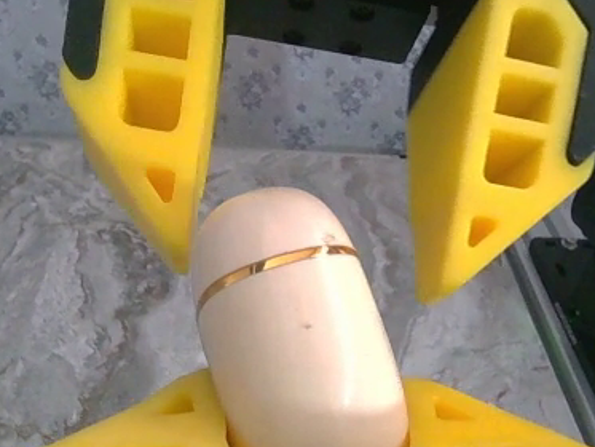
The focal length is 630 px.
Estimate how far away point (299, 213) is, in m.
0.082
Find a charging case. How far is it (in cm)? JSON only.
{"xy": [292, 328], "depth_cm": 7.3}
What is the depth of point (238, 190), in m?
0.605
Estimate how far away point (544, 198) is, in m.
0.111
